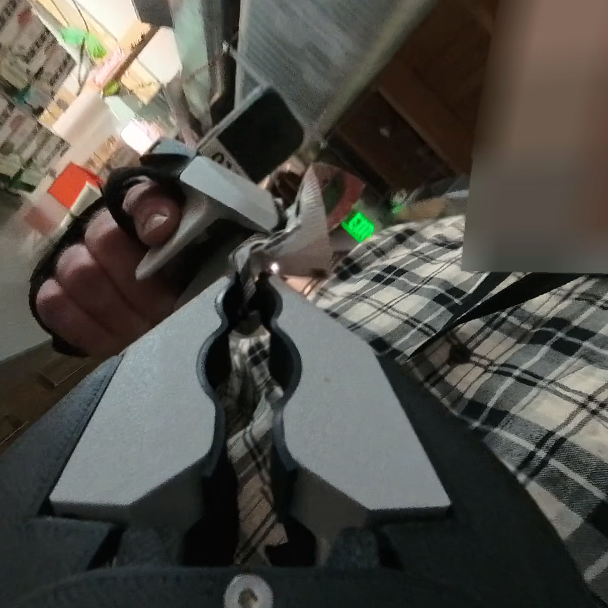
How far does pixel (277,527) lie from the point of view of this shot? 10.9in
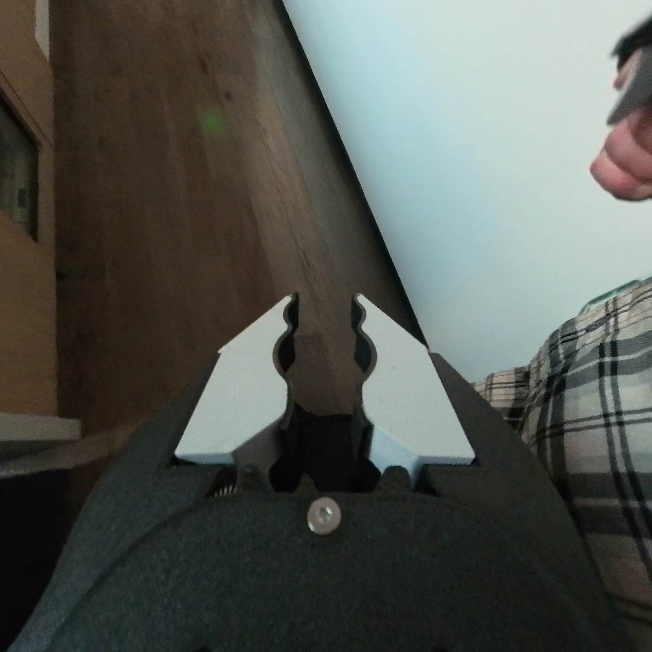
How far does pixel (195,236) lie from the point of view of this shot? 50.3in
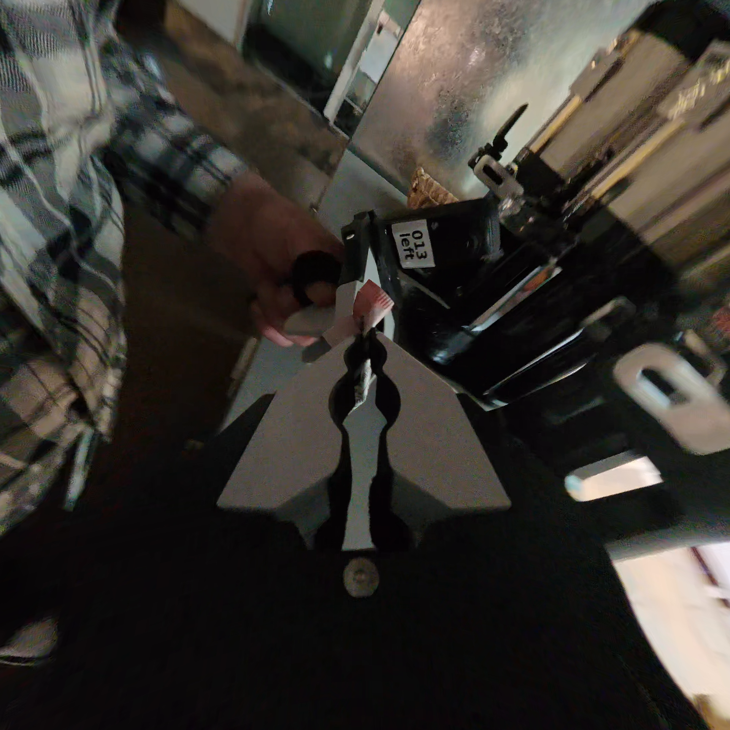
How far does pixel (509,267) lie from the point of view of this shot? 21.8in
